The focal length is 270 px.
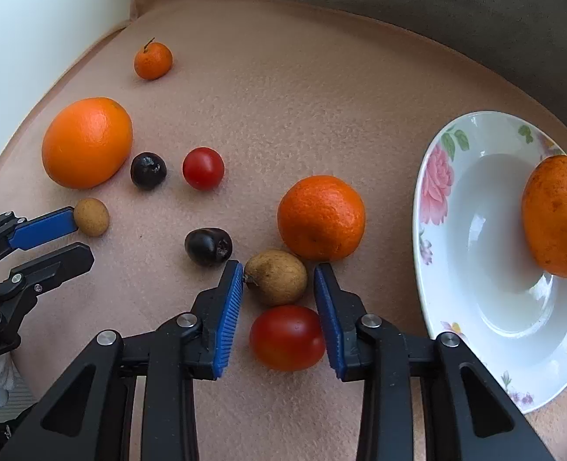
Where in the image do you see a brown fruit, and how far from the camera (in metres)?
[276, 276], 0.115 metres

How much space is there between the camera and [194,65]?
19.7cm

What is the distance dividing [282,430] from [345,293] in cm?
8.0

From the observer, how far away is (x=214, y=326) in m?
0.079

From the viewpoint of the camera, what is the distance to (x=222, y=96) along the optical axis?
0.179 metres

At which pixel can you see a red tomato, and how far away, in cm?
(288, 337), 10.3 cm

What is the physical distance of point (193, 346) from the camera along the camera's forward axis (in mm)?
73

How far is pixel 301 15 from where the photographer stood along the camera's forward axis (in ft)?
0.664

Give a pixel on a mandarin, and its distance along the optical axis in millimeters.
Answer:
(320, 217), 110 millimeters

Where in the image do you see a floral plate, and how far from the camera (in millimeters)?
(488, 319), 109 millimeters

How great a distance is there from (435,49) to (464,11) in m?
0.051

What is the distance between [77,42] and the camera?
8.32 inches

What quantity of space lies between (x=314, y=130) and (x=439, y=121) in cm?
9.1

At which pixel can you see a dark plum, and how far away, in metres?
[208,247], 0.125 metres

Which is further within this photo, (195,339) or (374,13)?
(374,13)

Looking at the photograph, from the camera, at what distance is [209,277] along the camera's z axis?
138 mm

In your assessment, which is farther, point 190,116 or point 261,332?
point 190,116

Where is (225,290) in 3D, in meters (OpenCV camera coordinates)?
(-0.021, 0.023, 0.097)

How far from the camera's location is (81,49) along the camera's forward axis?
224mm

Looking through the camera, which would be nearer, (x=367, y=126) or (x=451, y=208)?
(x=451, y=208)

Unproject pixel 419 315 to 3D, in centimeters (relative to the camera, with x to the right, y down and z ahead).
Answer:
(6.9, 4.5, 12.1)

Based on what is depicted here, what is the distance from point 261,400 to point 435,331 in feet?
0.281

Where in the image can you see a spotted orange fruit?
(565,215)
